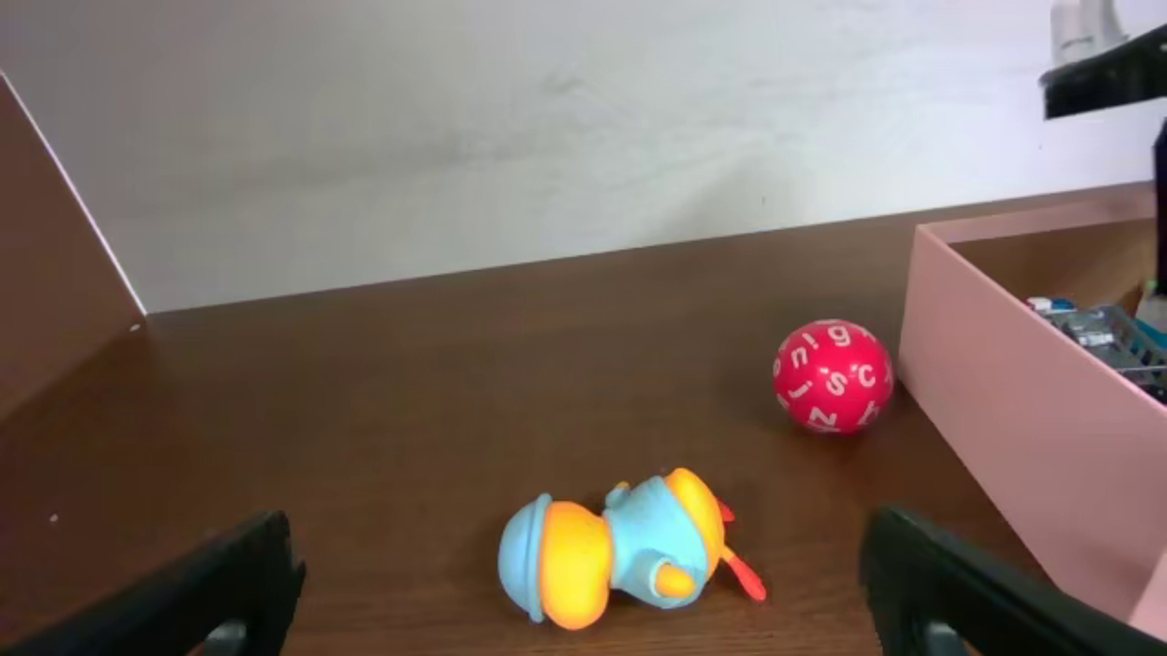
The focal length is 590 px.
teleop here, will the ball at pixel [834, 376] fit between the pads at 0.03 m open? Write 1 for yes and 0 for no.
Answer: 0
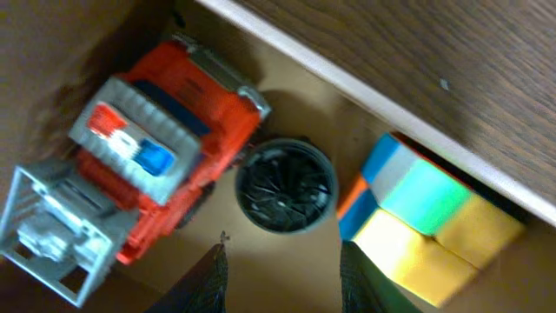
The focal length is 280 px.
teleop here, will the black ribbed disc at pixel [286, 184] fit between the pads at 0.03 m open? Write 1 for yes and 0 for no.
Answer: 0
